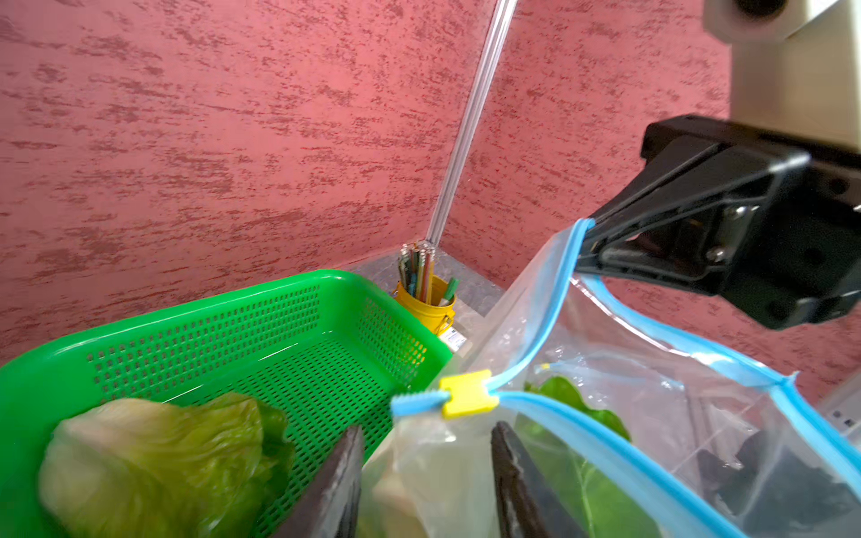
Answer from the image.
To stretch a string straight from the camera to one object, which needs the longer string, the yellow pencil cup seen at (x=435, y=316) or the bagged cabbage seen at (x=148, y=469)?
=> The yellow pencil cup
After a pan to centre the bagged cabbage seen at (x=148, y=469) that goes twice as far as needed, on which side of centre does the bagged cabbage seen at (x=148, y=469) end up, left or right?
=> Right
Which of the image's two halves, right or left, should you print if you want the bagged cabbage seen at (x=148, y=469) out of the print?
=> Right
